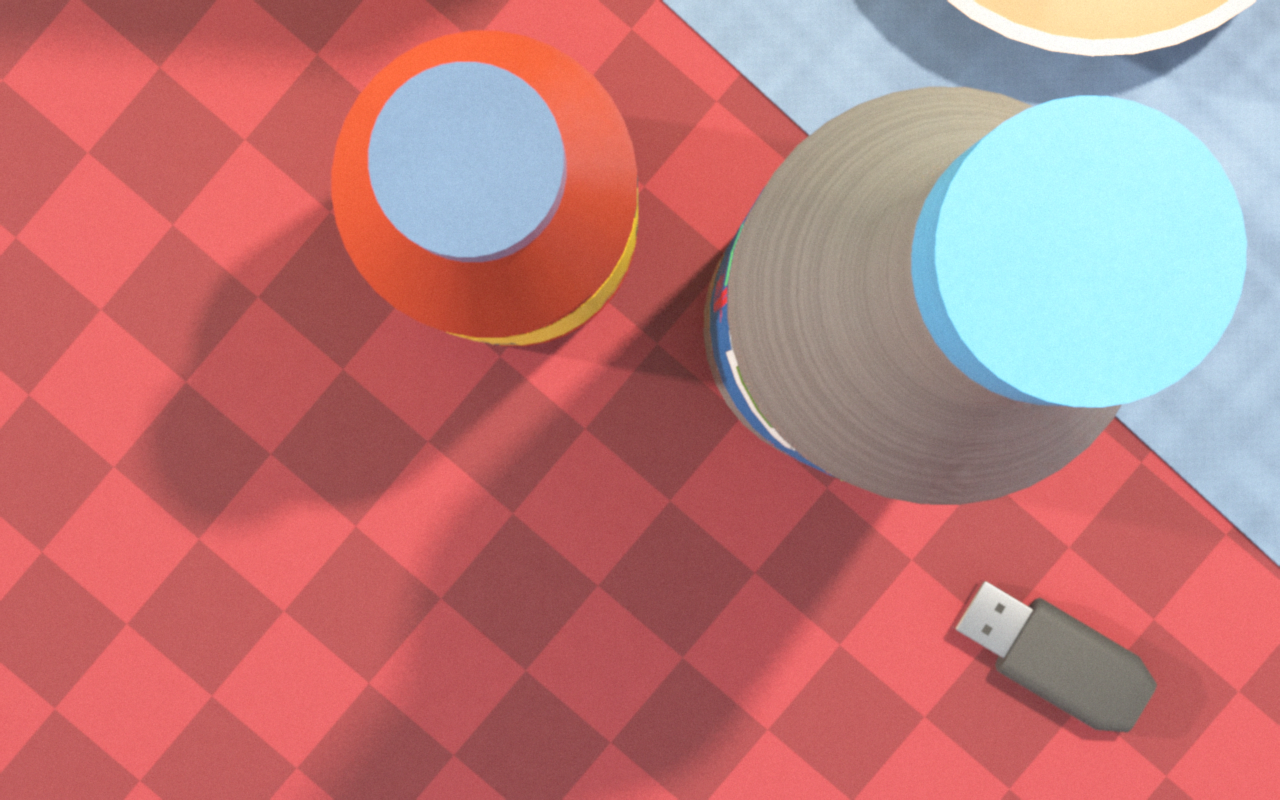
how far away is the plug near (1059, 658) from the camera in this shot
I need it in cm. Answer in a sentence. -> That's 41.5 centimetres.
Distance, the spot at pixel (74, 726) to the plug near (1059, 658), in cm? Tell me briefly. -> About 20.9 centimetres apart.
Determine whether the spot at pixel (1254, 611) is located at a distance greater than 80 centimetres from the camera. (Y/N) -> N
